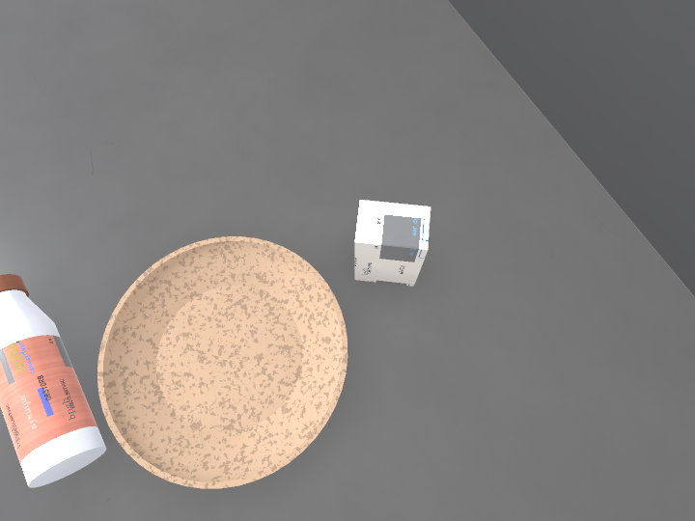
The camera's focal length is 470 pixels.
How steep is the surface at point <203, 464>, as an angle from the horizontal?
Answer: 31°
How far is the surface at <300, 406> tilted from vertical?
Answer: 66°
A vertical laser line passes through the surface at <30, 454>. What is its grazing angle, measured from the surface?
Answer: 71°
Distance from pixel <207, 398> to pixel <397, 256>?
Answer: 17 cm
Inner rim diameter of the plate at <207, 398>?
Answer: 17 cm
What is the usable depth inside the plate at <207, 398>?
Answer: 2 cm
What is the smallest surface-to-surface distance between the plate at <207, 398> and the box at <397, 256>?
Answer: 2 cm
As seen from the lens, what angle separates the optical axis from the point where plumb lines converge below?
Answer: 20°
